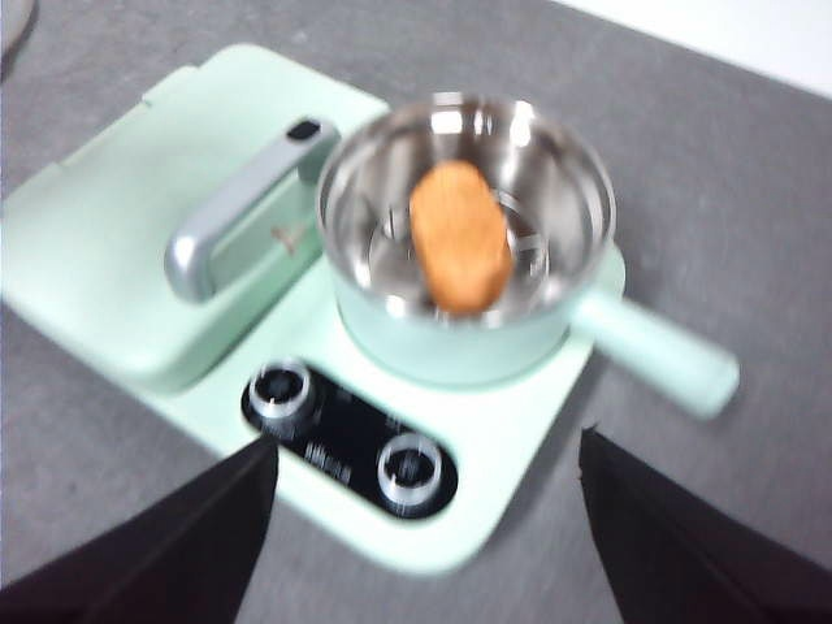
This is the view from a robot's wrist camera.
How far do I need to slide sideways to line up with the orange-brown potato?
1.8 cm right
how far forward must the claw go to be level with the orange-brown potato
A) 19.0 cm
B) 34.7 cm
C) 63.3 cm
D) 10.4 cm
A)
